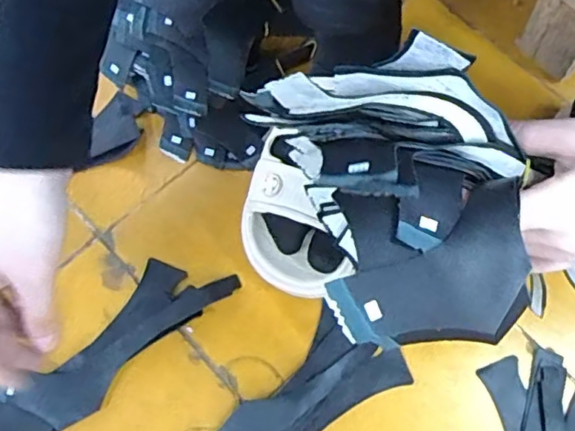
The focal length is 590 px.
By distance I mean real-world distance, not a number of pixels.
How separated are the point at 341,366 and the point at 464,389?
10.1 cm

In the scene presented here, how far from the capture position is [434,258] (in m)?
0.246

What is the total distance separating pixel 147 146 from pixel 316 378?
0.257 m

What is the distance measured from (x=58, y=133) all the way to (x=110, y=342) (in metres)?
0.196

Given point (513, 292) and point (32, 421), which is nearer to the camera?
point (513, 292)

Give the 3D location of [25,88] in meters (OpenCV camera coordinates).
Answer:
(-0.142, -0.070, 0.343)

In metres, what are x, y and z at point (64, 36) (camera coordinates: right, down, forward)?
(-0.124, -0.101, 0.349)

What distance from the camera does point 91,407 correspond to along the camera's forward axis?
0.472 metres

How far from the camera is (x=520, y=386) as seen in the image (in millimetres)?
455

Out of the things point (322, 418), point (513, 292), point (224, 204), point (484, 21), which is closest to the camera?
point (513, 292)

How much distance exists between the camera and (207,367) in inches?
18.97

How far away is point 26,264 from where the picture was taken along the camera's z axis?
0.343 metres

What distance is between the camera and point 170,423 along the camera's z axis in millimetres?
468

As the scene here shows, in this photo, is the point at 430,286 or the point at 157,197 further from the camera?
the point at 157,197

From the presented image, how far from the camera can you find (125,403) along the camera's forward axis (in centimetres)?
47.4

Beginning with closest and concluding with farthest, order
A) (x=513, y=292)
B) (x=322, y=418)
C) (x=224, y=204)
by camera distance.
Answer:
1. (x=513, y=292)
2. (x=322, y=418)
3. (x=224, y=204)

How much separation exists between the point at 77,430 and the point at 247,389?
12.9 centimetres

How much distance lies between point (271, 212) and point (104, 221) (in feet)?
0.513

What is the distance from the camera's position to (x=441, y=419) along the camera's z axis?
0.455 meters

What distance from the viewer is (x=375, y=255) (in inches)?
9.92

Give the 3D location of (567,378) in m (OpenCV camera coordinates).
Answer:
(0.228, 0.133, 0.456)

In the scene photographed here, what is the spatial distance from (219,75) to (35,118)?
0.198 meters
